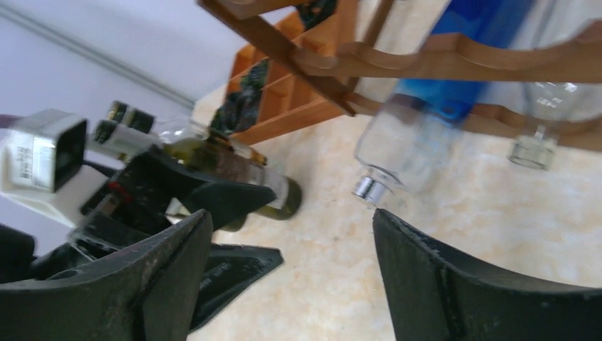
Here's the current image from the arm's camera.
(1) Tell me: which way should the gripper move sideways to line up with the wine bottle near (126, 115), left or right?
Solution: left
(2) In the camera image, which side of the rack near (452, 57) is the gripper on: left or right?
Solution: left
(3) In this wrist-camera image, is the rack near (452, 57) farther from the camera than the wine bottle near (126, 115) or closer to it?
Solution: closer
